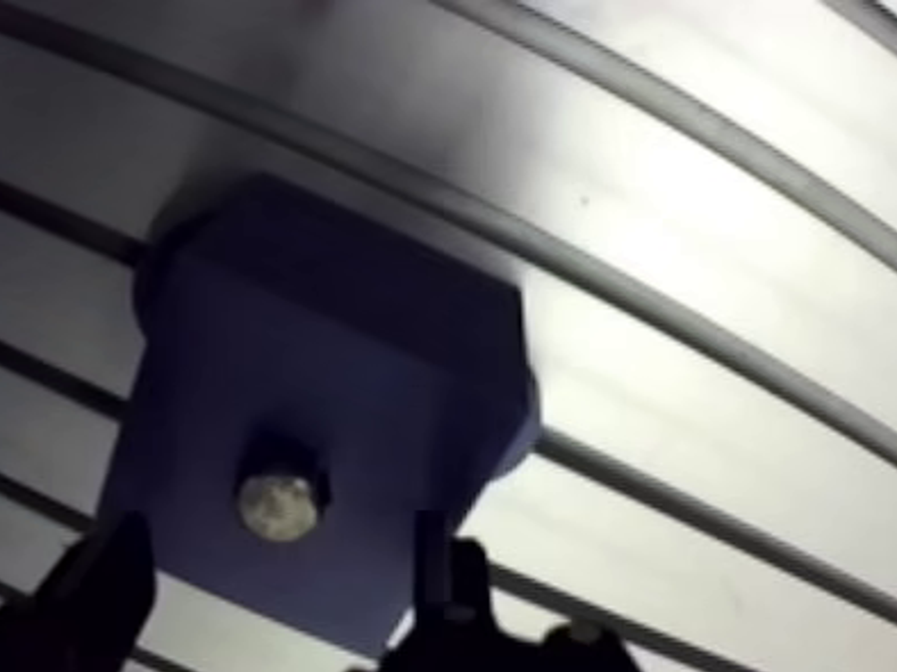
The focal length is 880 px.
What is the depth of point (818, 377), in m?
0.233
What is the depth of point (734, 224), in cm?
21.3
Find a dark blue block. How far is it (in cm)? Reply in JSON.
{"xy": [335, 342], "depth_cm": 16.3}
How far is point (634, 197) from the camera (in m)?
0.212
